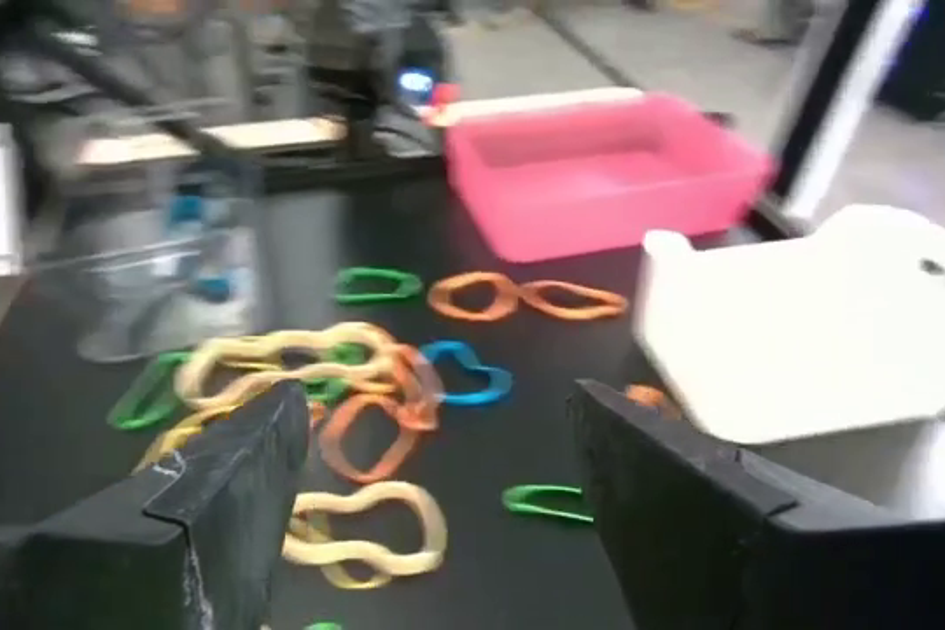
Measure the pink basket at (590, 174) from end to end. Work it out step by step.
Physical span ≈ 27.7 cm
Edge pixels: (459, 195), (763, 155)
Apparent span = √((763 - 459)² + (195 - 155)²) = 307 px
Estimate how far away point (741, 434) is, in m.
0.356
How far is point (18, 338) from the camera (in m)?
0.477
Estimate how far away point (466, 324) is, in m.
0.459
